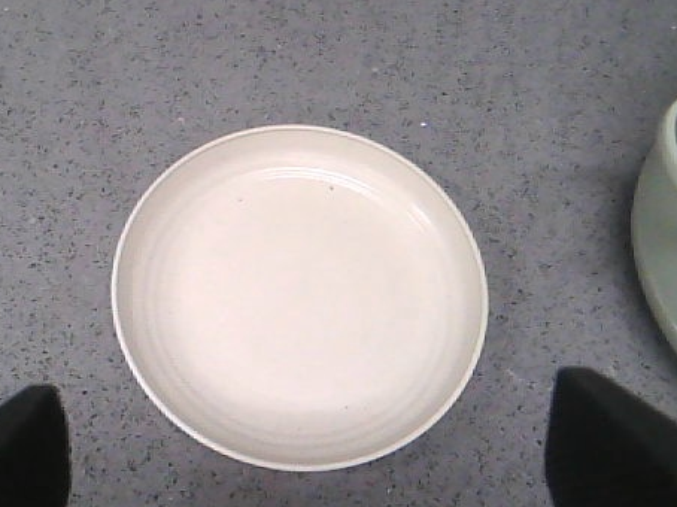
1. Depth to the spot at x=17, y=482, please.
Depth: 0.100 meters.
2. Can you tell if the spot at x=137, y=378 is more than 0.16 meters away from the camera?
Yes
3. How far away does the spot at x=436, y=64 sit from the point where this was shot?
About 0.502 meters from the camera.
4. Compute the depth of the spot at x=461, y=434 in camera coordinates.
About 0.384 meters from the camera.
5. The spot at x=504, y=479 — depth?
It's about 0.377 meters away.
